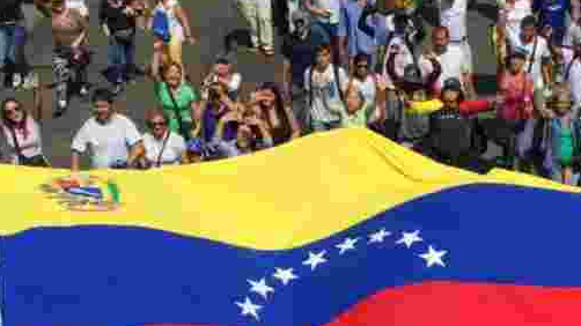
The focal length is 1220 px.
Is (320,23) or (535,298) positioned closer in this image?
(535,298)

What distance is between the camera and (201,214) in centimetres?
978

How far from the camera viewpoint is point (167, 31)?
15.3 metres

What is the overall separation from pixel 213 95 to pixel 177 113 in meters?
0.87

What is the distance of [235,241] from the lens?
949 cm

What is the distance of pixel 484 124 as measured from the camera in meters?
13.3

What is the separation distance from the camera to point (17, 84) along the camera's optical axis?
17807 mm

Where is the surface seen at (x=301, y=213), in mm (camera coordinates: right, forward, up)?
(91, 9857, -407)

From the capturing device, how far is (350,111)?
12487 mm

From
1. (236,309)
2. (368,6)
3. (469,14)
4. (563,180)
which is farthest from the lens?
(469,14)

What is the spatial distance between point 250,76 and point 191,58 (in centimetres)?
136

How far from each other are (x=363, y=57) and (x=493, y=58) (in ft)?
14.9

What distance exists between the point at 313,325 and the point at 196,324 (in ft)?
2.73

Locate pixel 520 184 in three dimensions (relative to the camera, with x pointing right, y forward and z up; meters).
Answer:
(1.82, 9.56, -0.17)

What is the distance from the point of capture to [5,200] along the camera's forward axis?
31.3 ft

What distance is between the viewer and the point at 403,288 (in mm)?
8858

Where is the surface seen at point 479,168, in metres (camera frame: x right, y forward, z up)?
(2.02, 12.90, -0.06)

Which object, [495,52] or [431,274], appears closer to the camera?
[431,274]

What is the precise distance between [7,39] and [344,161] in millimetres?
8445

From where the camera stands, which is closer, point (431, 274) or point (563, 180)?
point (431, 274)

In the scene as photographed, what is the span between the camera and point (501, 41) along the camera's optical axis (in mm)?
14390

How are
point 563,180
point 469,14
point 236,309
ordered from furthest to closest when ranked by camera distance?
point 469,14
point 563,180
point 236,309

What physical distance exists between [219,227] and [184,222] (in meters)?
0.27
